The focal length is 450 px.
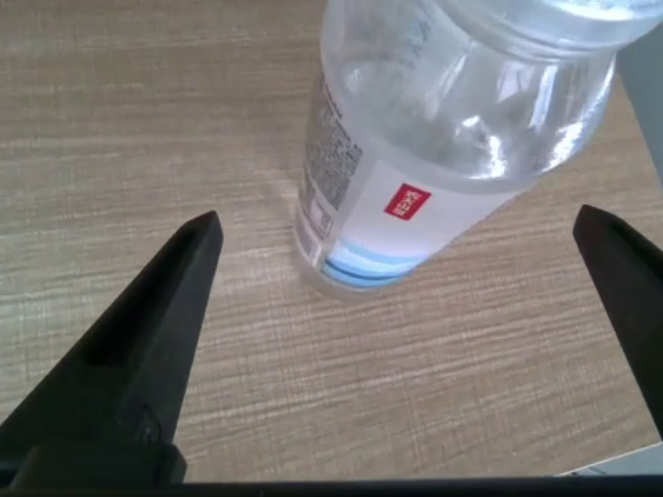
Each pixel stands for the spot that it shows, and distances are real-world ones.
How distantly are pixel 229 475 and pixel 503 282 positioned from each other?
0.551 ft

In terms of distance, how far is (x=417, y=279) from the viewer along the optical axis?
0.238 m

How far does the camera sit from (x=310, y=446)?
0.208m

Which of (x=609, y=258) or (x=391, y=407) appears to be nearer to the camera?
(x=609, y=258)

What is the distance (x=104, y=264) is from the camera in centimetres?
21.4

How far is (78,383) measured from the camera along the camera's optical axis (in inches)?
2.79

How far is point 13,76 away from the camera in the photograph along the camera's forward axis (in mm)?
228

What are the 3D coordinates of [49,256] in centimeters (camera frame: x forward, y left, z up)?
(21.2, 12.8, -0.3)

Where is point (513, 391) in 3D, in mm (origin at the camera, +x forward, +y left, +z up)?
(229, -95, -75)

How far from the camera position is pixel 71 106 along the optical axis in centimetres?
22.9

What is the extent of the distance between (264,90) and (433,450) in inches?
8.11

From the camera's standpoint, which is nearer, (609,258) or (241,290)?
(609,258)

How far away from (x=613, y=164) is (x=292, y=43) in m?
0.216

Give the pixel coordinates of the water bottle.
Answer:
[444, 124]

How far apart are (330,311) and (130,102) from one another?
0.147m

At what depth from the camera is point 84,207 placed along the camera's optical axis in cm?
21.9

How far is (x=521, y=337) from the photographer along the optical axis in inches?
9.35
